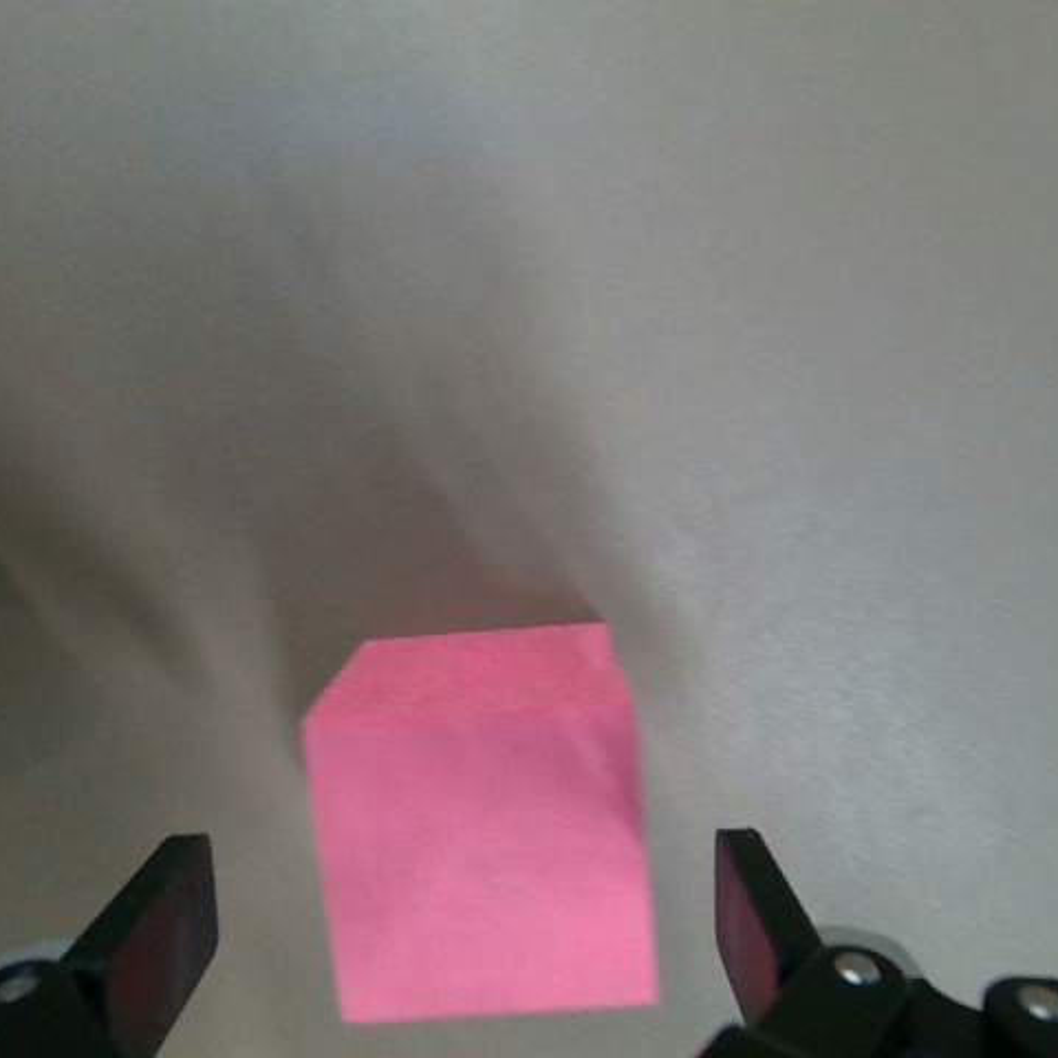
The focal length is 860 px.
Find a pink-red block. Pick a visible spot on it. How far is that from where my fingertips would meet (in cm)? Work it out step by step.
Where the fingertips would meet: at (466, 843), depth: about 16.4 cm
Pink-red block: at (486, 847), depth: about 15.3 cm
Forward = object depth - fingertip depth = 15.3 - 16.4 = -1.1 cm
Right of the fingertips: about 0.4 cm
Down from the fingertips: about -0.3 cm
Total distance = sqrt(forward^2 + right^2 + down^2) = sqrt((-1.1)^2 + 0.4^2 + (-0.3)^2) = 1.2 cm
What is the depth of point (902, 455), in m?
0.201
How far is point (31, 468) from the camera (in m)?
0.205
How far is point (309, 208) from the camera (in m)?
0.196
